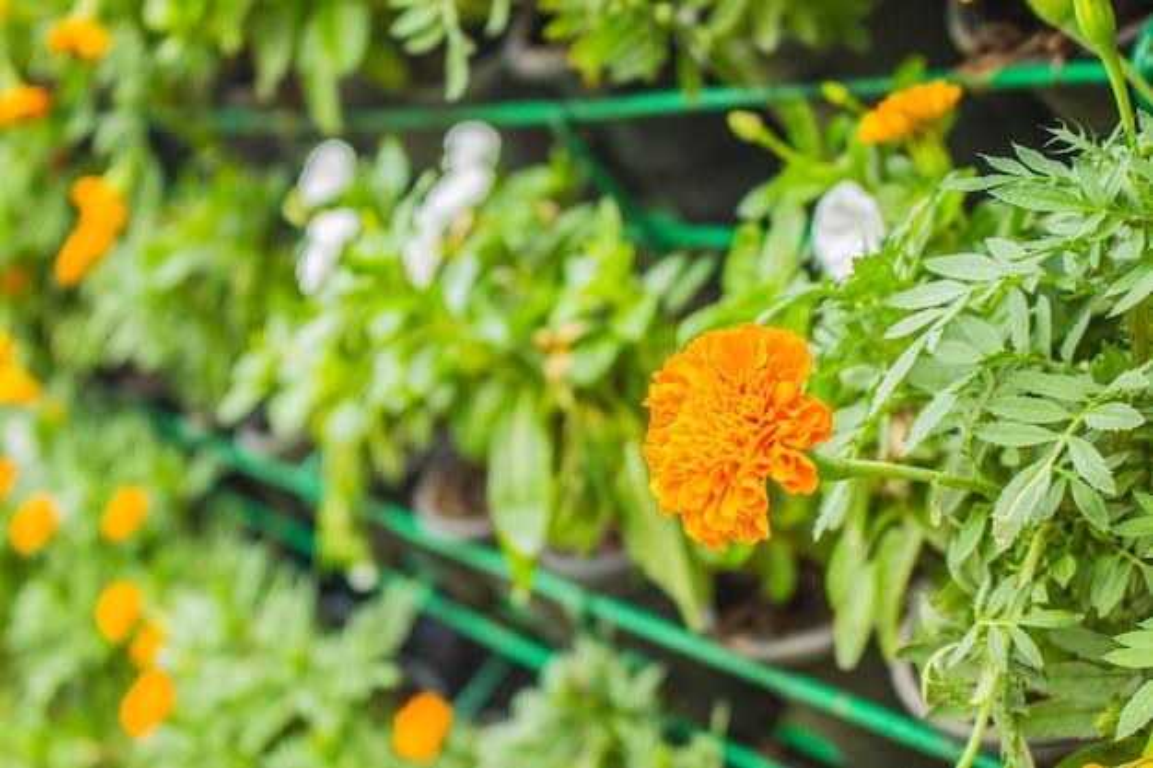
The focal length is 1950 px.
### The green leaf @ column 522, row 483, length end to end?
approx. 8.7 cm

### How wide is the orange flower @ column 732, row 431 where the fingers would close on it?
approx. 6.2 cm

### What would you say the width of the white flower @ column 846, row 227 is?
approx. 3.4 cm

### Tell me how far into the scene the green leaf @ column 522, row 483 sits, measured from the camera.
approx. 85.1 cm

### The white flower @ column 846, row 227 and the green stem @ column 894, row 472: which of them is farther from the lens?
the white flower

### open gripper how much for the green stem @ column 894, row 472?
approx. 0.4 cm

